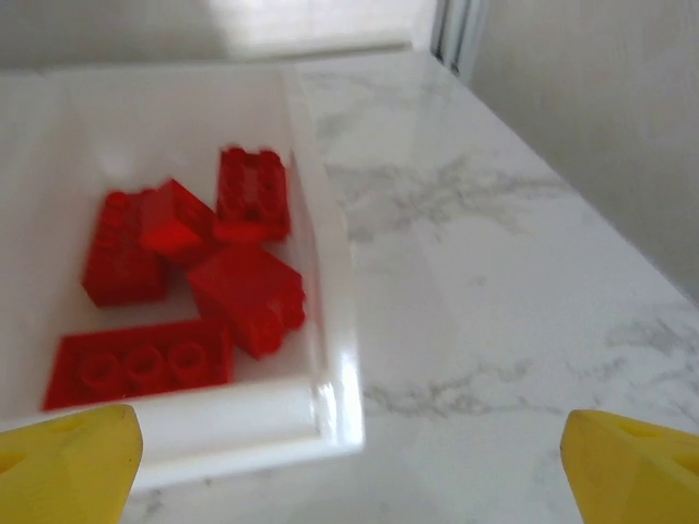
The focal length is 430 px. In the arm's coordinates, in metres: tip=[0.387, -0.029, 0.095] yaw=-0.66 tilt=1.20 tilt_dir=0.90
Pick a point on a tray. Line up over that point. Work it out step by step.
Tray: pixel (330, 329)
Going straight down, the gripper lands: below the image
Offset right in the image: about -0.006 m
Offset up in the image: about 0.039 m
Image right, in the arm's axes = (cos(yaw), sin(yaw)) = (cos(-0.66), sin(-0.66)) = (0.790, -0.613)
Image up, in the arm's axes = (-sin(yaw), cos(yaw)) = (0.613, 0.790)
Move = offset right * image right + offset up * image up = -0.006 * (0.790, -0.613) + 0.039 * (0.613, 0.790) = (0.019, 0.034) m
Goal = tip + move = (0.387, -0.029) + (0.019, 0.034) = (0.406, 0.005) m
Distance to move = sqrt(0.019^2 + 0.034^2) = 0.039 m
Lined up already (within 0.02 m)? 0.039 >= 0.02, so no
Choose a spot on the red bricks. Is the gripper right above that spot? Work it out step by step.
Red bricks: pixel (238, 288)
Going straight down, the gripper lands: below the image
Offset right in the image: about -0.046 m
Offset up in the image: about 0.078 m
Image right, in the arm's axes = (cos(yaw), sin(yaw)) = (cos(-0.66), sin(-0.66)) = (0.790, -0.613)
Image up, in the arm's axes = (-sin(yaw), cos(yaw)) = (0.613, 0.790)
Move = offset right * image right + offset up * image up = -0.046 * (0.790, -0.613) + 0.078 * (0.613, 0.790) = (0.011, 0.090) m
Goal = tip + move = (0.387, -0.029) + (0.011, 0.090) = (0.398, 0.061) m
Distance to move = sqrt(0.011^2 + 0.090^2) = 0.091 m
Lined up (within 0.02 m)? 0.091 >= 0.02, so no
